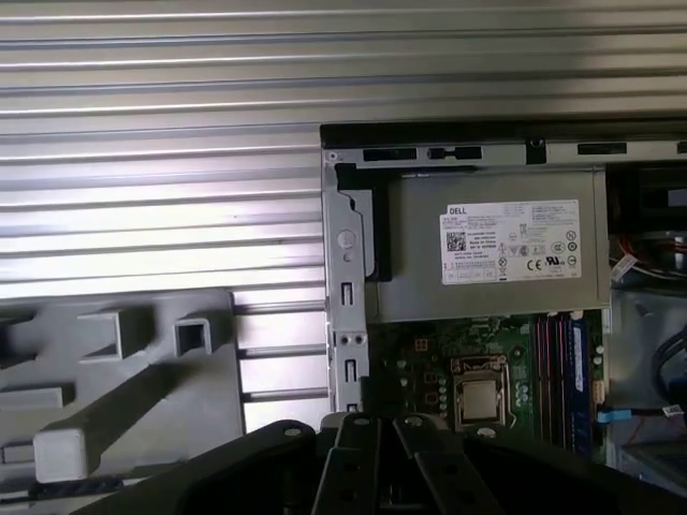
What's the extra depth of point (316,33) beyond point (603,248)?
14.0cm
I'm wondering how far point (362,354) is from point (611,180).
18.1cm
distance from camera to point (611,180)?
24.9cm
